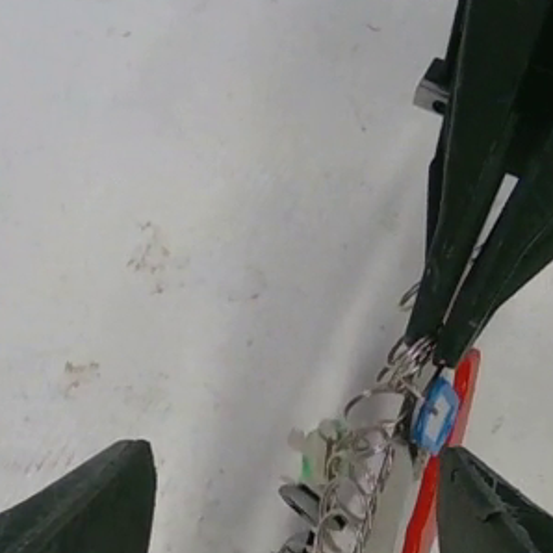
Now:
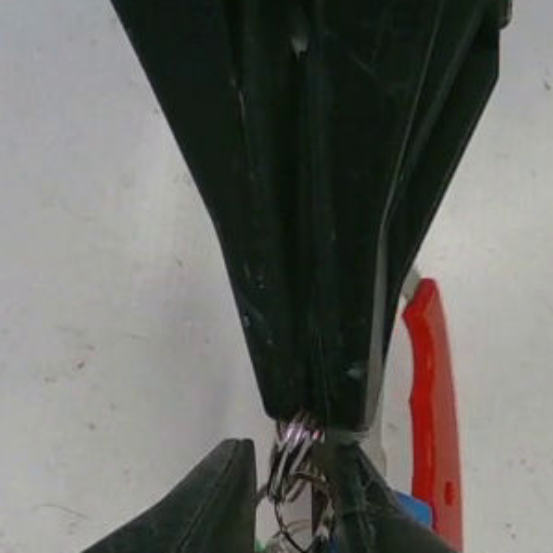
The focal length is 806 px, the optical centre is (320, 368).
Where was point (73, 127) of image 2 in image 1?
[300, 120]
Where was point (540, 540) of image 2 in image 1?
hidden
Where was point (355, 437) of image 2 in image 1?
moved
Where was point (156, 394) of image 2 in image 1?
[300, 335]
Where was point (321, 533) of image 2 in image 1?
moved
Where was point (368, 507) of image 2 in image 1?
on the gripper
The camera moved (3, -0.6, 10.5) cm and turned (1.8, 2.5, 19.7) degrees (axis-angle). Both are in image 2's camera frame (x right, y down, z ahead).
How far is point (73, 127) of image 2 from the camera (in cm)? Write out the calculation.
Match in image 1: (300, 120)
Lens distortion: small
Without the rotation = (300, 120) rotated by (-1.8, -2.5, -19.7) degrees = (188, 173)
Disparity in x = 188 - 73 = 115 px
Pixels from centre = 188 - 320 = -132 px
Depth = (focal length × move right - pixels from centre × move ahead) / disparity = (806 × 3 - (-132) × 10.5) / 115 = (2418 - (-1386)) / 115 = 3804 / 115 = 33.1 cm
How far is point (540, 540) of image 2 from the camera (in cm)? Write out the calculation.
Match in image 1: hidden, so can't triangulate
Depth ≈ 30.0 cm
